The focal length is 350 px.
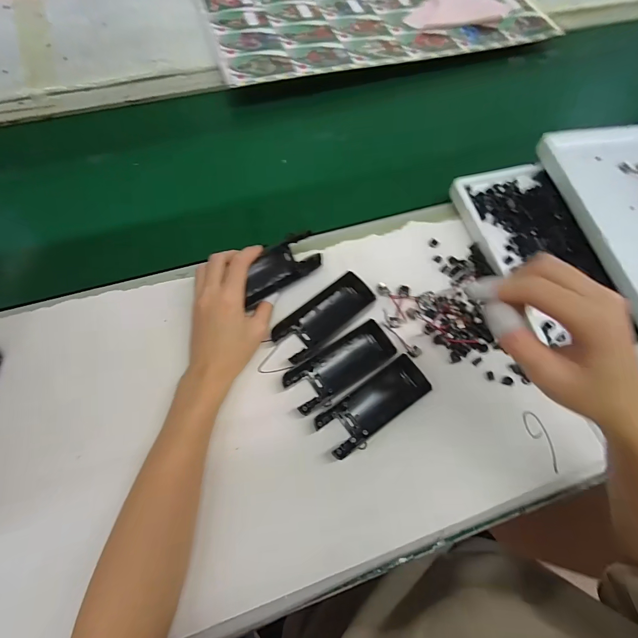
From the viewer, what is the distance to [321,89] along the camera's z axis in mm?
517

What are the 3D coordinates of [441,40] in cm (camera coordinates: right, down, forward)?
(20.4, -46.3, 57.9)

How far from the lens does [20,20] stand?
557 mm

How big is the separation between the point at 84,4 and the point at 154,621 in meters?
0.859

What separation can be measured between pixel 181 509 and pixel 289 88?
54.8cm

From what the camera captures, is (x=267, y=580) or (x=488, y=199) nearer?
(x=267, y=580)

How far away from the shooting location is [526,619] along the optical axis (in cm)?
24.4

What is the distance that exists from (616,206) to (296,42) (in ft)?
1.692

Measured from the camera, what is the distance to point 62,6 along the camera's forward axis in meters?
0.581

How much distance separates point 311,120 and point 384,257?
254 millimetres

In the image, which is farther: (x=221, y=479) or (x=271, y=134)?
(x=271, y=134)

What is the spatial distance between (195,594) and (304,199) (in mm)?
463

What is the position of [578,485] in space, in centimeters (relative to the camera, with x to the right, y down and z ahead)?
(24.0, 15.4, 32.2)

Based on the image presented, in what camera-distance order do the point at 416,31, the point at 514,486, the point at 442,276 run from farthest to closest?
the point at 416,31, the point at 442,276, the point at 514,486

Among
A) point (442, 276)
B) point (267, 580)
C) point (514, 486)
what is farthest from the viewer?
point (442, 276)

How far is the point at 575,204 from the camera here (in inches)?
15.79

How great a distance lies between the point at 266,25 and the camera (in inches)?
22.69

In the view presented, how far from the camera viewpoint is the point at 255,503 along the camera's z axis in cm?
30.8

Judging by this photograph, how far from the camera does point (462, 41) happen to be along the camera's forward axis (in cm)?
58.0

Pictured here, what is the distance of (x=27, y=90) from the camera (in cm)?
50.4

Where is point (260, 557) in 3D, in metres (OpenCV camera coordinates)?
(-0.049, 0.199, 0.290)

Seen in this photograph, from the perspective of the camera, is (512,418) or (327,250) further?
(327,250)

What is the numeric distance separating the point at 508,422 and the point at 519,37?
65.2 centimetres
